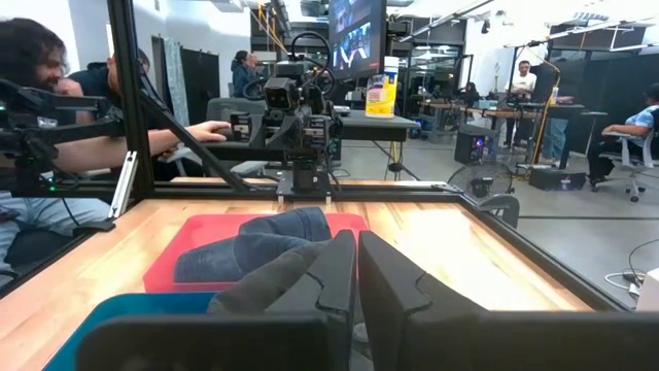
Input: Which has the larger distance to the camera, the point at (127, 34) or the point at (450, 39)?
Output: Probably the point at (450, 39).
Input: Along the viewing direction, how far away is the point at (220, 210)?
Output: The depth is 0.70 m.
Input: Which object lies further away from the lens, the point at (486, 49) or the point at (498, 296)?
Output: The point at (486, 49) is the more distant one.
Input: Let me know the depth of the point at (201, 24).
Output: The point at (201, 24) sits about 4.48 m away.
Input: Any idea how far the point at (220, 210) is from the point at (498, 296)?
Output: Just about 0.53 m.
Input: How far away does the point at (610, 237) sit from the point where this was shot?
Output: About 2.61 m.
